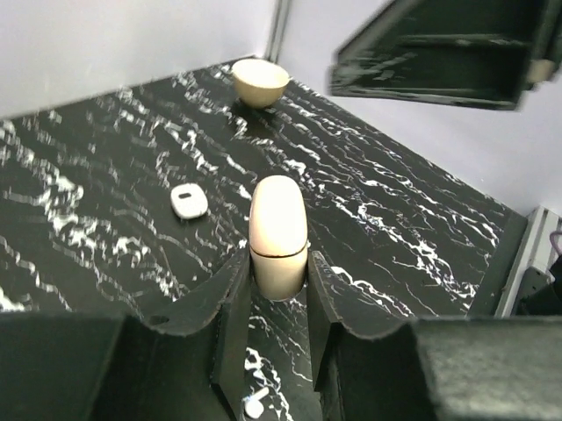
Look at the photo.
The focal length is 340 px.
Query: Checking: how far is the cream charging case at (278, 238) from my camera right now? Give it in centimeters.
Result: about 12.5 centimeters
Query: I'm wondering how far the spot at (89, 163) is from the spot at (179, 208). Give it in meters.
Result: about 0.168 meters
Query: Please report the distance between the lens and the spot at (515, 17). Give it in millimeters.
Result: about 129 millimeters
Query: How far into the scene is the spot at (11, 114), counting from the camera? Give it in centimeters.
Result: about 53.5 centimeters
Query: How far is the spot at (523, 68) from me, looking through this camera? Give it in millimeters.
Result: about 132 millimeters
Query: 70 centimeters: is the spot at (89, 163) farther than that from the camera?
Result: no
